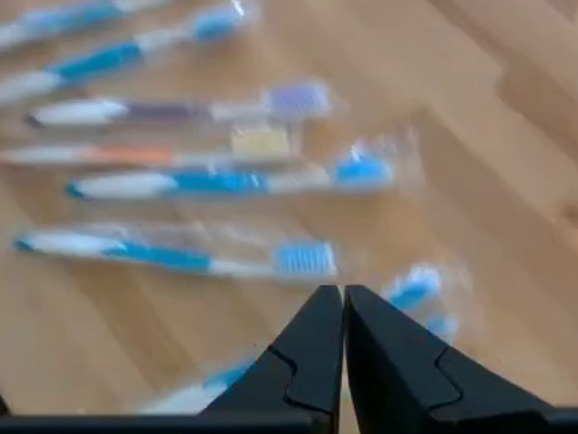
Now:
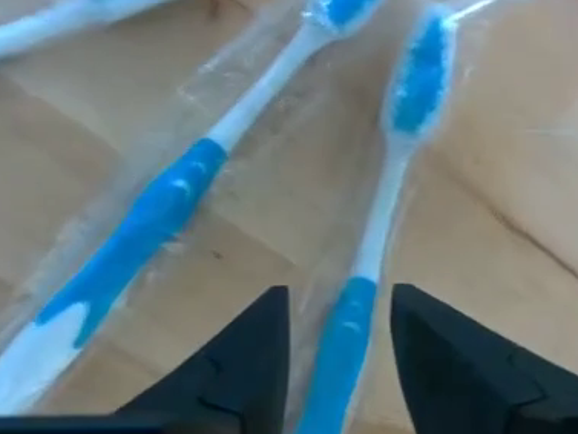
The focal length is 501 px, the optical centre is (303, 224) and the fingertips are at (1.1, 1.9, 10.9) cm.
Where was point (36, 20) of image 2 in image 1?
[252, 266]
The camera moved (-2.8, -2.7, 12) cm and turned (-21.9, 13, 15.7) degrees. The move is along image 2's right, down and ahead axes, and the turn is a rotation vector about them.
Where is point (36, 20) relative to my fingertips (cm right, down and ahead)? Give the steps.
Match in image 1: (252, 266)
Lens distortion: too large to triangulate
Estimated depth ≈ 12.1 cm
Right of the camera = (x − centre x) × depth ÷ focal length = (36 − 303) × 12.1 ÷ 501 = -6.4 cm
Down from the camera = (y − centre y) × depth ÷ focal length = (20 − 224) × 12.1 ÷ 501 = -4.9 cm
From the fingertips = (right, down, depth) − fingertips = (-6.4, -4.9, 12.1) − (1.1, 1.9, 10.9) = (-7.5, -6.8, 1.2) cm
Would the fingertips close on that exact spot? no
